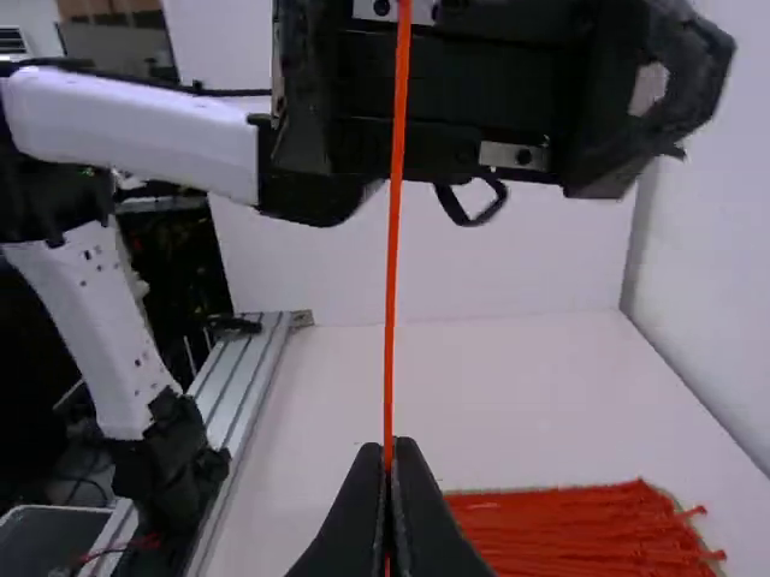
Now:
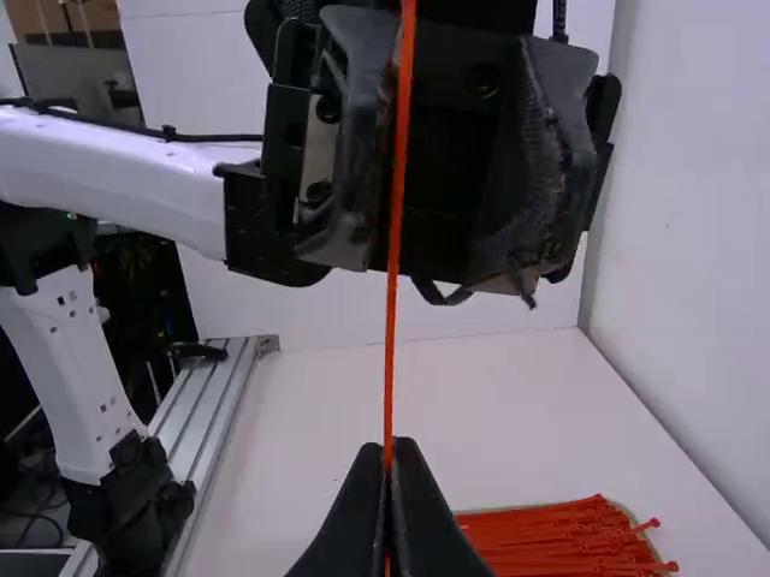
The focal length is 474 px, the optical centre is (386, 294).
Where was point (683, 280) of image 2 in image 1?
[739, 258]
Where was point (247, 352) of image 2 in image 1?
[281, 326]
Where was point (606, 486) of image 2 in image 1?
[646, 468]
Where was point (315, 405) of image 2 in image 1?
[348, 380]
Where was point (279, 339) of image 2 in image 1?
[313, 314]
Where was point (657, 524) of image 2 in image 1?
[703, 512]
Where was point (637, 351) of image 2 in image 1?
[683, 334]
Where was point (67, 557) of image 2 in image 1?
[109, 515]
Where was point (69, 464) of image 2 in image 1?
[110, 422]
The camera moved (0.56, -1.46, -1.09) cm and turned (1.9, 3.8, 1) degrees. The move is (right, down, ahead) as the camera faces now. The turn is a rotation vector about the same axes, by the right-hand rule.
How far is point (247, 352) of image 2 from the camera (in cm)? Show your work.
In image 1: (281, 326)
Lens distortion: small
Without the rotation = (281, 326) rotated by (-1.9, -3.8, -1) degrees = (248, 345)
Disparity in y = 345 - 352 = -7 px, too small to triangulate
Depth ≈ 88.9 cm
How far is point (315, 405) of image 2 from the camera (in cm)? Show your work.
In image 1: (348, 380)
Lens distortion: small
Without the rotation = (348, 380) rotated by (-1.9, -3.8, -1) degrees = (317, 398)
Disparity in y = 398 - 405 = -7 px, too small to triangulate
Depth ≈ 79.2 cm
